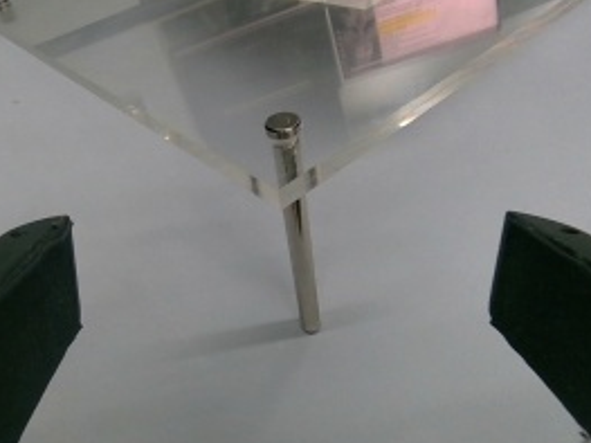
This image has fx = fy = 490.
point (425, 410) distance from viewpoint: 14.0 cm
depth at point (351, 225): 17.6 cm
range point (351, 225) to point (174, 43): 13.3 cm
3D distance between point (571, 194) and point (122, 28): 21.6 cm
